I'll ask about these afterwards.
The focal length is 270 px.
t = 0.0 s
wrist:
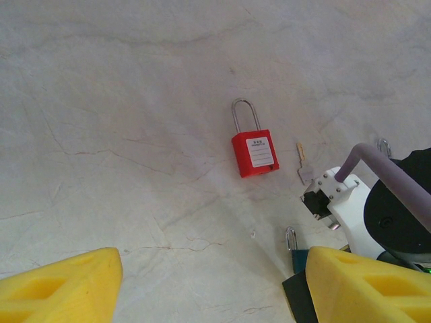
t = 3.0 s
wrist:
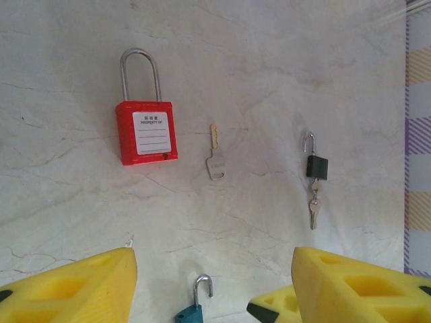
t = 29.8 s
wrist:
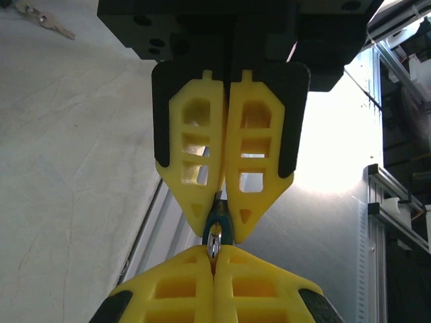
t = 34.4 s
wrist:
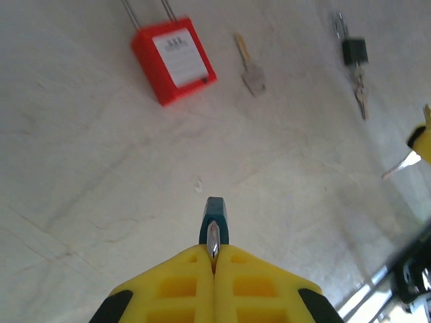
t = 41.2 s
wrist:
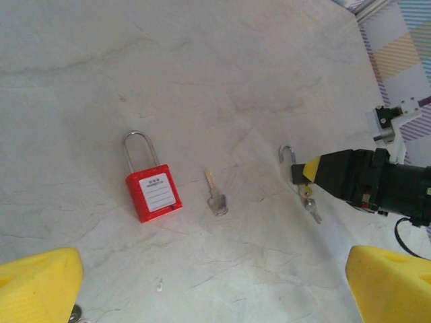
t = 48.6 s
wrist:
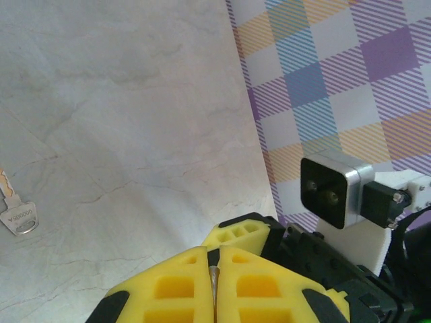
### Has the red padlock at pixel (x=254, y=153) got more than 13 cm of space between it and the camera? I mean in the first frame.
yes

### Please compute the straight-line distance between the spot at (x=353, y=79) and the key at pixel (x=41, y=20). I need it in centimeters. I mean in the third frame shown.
Roughly 79.3 cm.

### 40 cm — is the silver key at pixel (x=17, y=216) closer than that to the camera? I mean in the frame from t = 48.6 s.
yes

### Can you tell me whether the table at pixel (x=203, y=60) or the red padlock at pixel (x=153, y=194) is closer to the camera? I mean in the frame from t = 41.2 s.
The red padlock is nearer.

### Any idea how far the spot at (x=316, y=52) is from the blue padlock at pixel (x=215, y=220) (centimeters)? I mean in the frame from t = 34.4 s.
That's roughly 24.7 cm.

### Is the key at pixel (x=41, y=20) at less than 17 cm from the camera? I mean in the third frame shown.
no

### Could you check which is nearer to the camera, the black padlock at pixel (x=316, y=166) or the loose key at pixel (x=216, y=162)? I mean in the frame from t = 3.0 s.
Going with the loose key.

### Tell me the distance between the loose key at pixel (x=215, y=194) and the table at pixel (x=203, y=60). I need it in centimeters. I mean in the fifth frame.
I get 17.9 cm.

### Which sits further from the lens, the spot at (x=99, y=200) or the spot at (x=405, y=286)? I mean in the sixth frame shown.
The more distant is the spot at (x=99, y=200).

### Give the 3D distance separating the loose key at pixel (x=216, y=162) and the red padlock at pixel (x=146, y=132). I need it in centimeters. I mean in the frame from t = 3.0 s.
They're about 8.3 cm apart.

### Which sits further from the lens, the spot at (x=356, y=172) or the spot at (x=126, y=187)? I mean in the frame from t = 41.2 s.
The spot at (x=356, y=172), I'd say.

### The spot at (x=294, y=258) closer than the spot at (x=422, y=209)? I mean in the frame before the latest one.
no

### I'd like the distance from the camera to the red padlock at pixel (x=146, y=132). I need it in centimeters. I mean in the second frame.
19.0 cm.

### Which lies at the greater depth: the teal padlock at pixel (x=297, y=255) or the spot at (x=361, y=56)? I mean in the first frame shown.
That's the spot at (x=361, y=56).

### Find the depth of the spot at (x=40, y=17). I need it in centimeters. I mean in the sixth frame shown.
Looks like 24.7 cm.

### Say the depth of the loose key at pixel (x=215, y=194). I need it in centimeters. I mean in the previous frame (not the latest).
Around 29.8 cm.

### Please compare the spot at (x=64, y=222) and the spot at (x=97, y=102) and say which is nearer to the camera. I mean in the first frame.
the spot at (x=64, y=222)

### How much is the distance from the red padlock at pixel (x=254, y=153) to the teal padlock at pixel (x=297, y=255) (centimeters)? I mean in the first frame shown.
approx 11.7 cm

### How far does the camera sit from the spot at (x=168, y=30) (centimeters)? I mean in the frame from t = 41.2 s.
Close to 33.4 cm.

